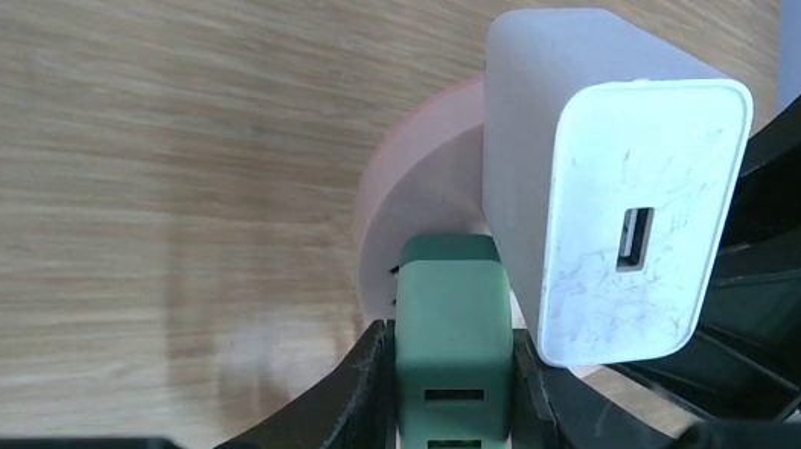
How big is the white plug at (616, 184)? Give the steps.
Physical size ≈ 6.6 cm
Edges: (614, 360), (619, 16)
Size in pixels = √((619 − 614)² + (360 − 16)²) = 344 px
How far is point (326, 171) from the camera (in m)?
0.300
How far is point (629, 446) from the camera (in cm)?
7.5
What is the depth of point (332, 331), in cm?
30.6
